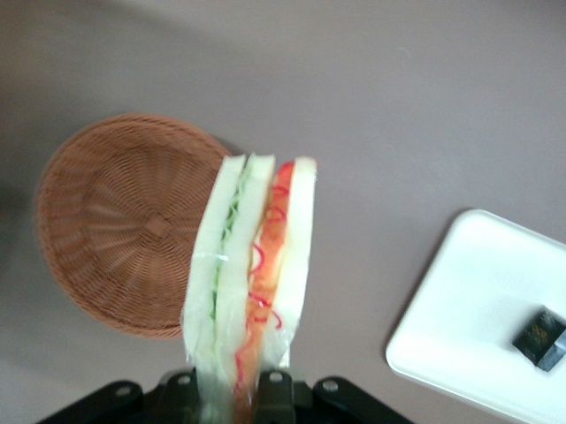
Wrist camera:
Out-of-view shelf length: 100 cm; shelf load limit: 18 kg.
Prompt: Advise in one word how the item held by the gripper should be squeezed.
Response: Gently

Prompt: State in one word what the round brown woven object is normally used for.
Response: Storage

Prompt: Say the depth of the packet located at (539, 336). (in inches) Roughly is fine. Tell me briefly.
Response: Approximately 19 inches.

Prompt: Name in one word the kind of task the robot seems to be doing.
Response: Relocating

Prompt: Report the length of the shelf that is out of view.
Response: The shelf is 100 cm long.

